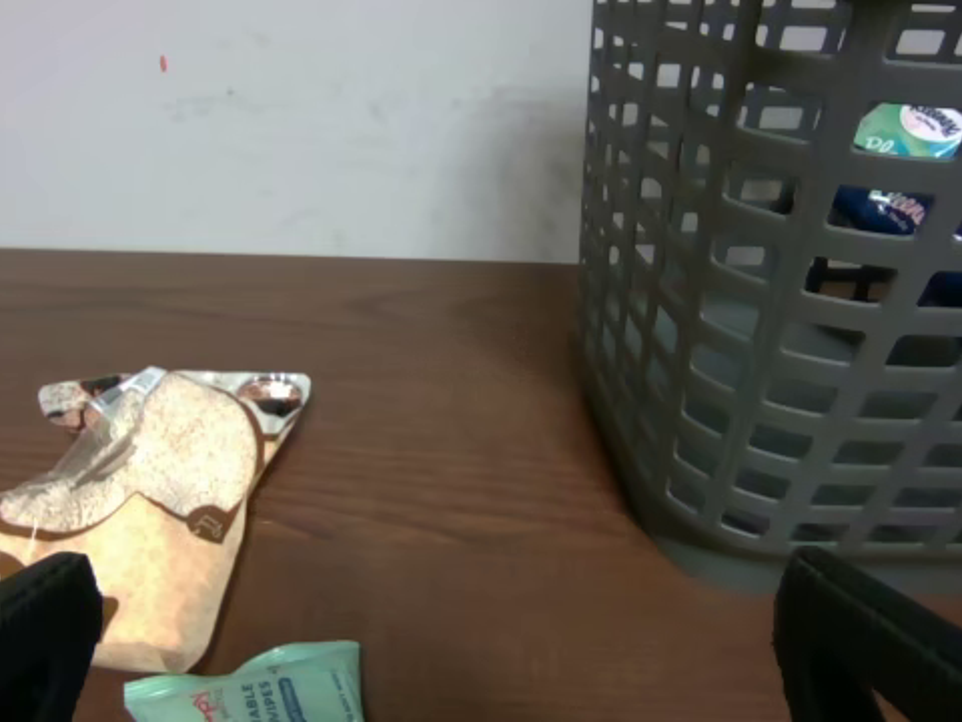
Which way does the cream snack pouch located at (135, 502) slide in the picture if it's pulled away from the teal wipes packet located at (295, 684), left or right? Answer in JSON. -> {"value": "left"}
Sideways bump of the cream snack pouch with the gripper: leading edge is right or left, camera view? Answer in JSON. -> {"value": "left"}
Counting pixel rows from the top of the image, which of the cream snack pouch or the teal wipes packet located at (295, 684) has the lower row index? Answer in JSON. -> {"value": "the cream snack pouch"}
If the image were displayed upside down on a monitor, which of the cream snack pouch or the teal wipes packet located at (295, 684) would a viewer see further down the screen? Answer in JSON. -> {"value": "the cream snack pouch"}
